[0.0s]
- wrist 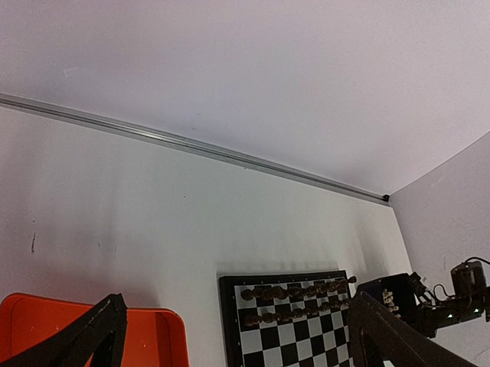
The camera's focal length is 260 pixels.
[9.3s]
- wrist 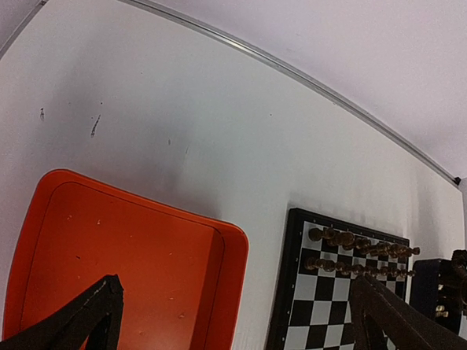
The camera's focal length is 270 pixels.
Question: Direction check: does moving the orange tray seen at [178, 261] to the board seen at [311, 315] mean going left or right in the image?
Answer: right

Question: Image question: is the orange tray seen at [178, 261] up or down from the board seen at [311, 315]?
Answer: up

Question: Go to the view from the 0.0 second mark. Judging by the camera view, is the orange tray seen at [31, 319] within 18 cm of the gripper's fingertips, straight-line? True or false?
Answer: false

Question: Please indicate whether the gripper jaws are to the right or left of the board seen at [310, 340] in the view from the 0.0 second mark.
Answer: left

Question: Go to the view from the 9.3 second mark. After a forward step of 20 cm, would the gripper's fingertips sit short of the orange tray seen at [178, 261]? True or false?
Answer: false

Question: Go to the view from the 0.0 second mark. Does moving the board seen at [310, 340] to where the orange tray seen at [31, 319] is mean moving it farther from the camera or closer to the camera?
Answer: closer

